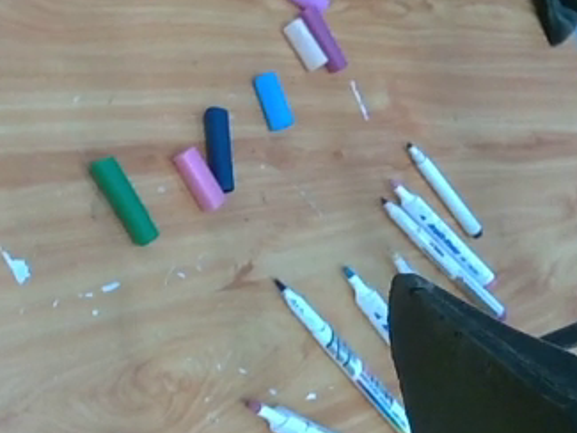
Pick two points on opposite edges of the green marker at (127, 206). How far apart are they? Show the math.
True size ≈ 4.1 cm
Opposite edges: (99, 160), (149, 242)
Size in pixels = √((149 − 99)² + (242 − 160)²) = 96 px
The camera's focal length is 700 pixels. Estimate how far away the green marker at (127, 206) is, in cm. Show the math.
Distance = focal length × true size ÷ size in pixels = 700 × 4.1 ÷ 96 = 29.9 cm
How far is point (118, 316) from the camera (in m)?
0.293
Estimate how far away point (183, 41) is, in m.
0.354
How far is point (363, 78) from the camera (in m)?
0.442
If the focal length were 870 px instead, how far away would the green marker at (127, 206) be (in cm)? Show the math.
Distance = focal length × true size ÷ size in pixels = 870 × 4.1 ÷ 96 = 37.2 cm
